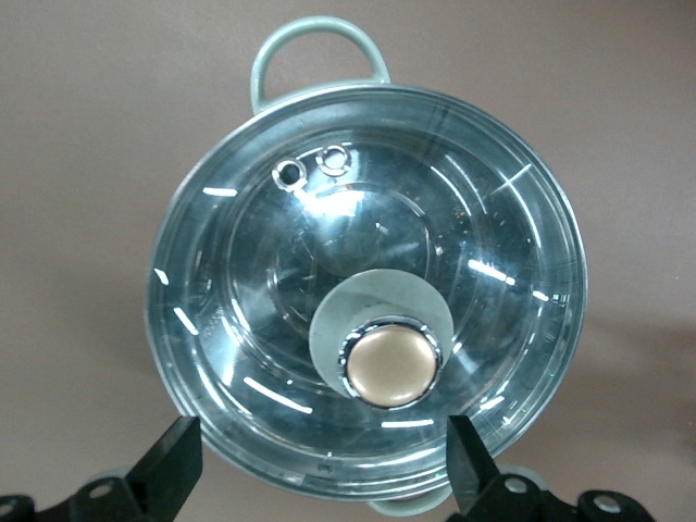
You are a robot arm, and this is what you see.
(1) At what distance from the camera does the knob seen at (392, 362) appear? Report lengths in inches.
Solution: roughly 6.8 in
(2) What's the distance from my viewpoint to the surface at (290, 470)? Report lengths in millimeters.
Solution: roughly 250 mm
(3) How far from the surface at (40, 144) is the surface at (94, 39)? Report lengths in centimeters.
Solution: roughly 8.7 cm
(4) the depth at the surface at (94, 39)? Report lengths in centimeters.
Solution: roughly 30.1 cm
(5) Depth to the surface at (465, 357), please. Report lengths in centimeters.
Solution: roughly 25.9 cm
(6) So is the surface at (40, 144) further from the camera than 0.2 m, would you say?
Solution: yes
